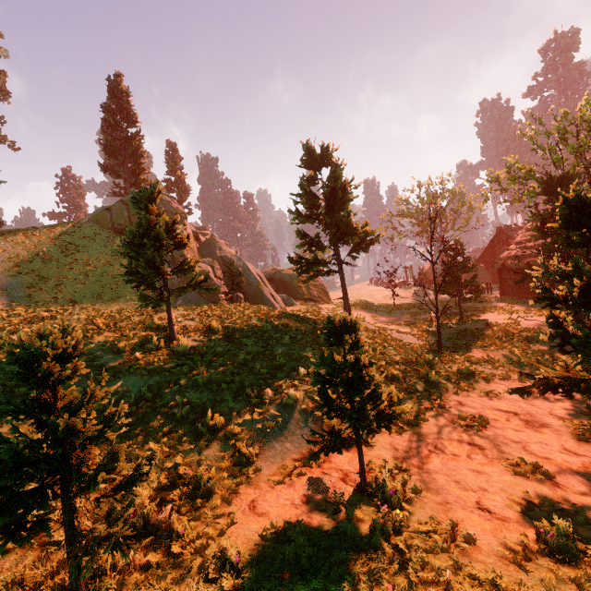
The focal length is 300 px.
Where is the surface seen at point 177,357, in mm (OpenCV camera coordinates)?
(-4255, 2253, 10680)

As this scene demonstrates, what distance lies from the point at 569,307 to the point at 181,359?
10.7 m

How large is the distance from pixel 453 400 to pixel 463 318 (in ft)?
44.5

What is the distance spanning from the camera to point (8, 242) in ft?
69.2

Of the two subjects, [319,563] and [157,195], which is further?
[157,195]

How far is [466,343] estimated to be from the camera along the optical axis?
53.3 feet

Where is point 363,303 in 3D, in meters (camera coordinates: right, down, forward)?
(7.06, 0.82, 30.72)

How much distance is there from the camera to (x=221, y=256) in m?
28.4

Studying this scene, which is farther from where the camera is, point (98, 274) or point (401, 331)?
point (98, 274)

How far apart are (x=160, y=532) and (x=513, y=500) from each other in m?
6.40

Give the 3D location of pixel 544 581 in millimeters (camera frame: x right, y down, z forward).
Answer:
(3300, 3789, 3918)

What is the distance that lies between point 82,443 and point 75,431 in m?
0.23

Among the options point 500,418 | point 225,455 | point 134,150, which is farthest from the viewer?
point 134,150

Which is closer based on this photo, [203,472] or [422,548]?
[422,548]

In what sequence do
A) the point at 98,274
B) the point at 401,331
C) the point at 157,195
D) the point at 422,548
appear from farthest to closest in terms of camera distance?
the point at 98,274, the point at 401,331, the point at 157,195, the point at 422,548

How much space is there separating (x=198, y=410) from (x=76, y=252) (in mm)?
20174

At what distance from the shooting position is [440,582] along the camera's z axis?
3.92 m

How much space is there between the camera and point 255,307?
19469mm

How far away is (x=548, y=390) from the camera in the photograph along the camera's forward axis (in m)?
6.36

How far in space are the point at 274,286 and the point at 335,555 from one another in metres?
30.8

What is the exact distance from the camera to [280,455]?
23.7 ft

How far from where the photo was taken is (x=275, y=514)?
213 inches

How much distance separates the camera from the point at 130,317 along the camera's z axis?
14.4m
